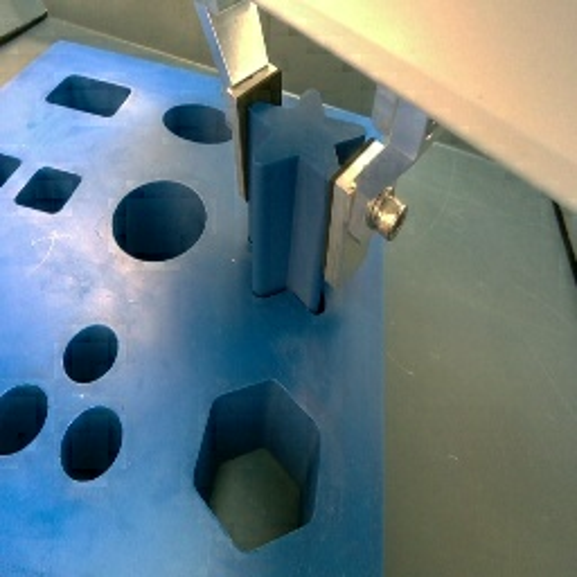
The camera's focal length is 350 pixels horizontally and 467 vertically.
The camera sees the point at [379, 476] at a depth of 0.117 m.
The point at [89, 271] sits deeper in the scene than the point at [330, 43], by 0.064 m.
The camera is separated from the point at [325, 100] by 0.332 m.
